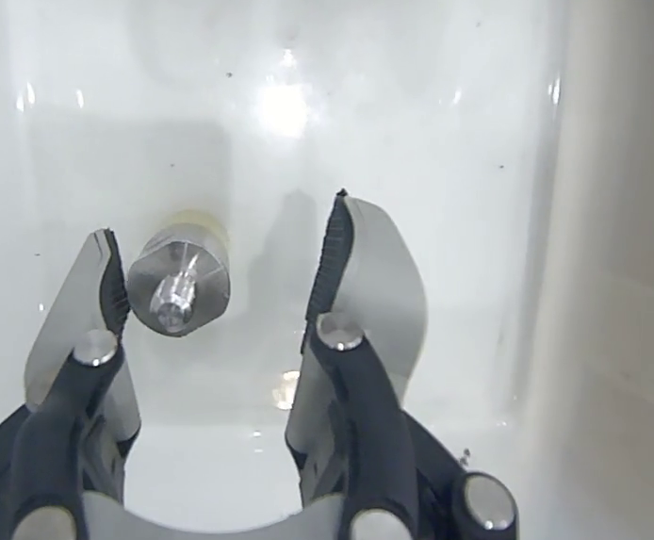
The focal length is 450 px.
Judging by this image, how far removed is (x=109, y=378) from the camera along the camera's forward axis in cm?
7.8

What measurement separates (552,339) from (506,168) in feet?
0.208

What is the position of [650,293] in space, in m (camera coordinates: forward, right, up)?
(0.136, 0.086, -0.006)

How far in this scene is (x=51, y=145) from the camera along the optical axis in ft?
0.416

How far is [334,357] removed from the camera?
3.48 inches

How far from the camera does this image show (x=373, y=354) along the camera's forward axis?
0.299ft

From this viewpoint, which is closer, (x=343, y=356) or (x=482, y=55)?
(x=343, y=356)

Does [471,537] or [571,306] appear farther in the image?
[571,306]

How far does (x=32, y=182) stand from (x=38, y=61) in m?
0.038

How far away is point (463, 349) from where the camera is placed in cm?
17.5

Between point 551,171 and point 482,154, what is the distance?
2.4cm

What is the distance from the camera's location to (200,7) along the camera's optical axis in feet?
0.410

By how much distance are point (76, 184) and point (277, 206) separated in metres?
0.066

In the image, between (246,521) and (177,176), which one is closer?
(177,176)

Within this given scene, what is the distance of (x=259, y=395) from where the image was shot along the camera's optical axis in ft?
0.545

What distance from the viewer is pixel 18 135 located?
0.124m

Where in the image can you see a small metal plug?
(178,291)

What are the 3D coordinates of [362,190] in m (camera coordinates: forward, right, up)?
(0.151, 0.011, 0.026)
